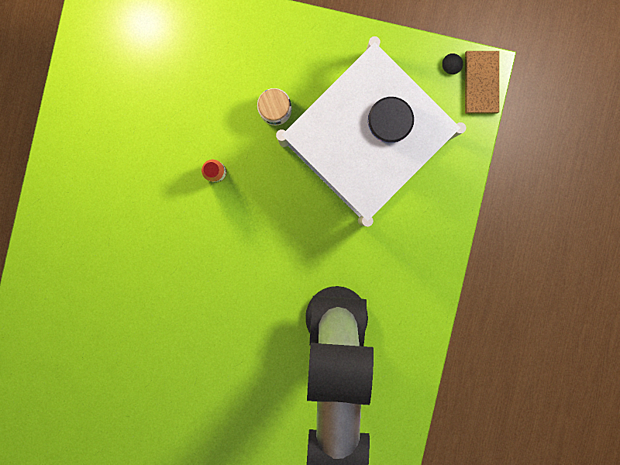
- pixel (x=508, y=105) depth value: 3.54m.
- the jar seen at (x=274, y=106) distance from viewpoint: 2.66m.
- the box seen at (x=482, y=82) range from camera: 2.75m.
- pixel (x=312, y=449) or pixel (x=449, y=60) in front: Pixel (x=312, y=449).
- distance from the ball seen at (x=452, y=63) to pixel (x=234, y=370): 0.76m.
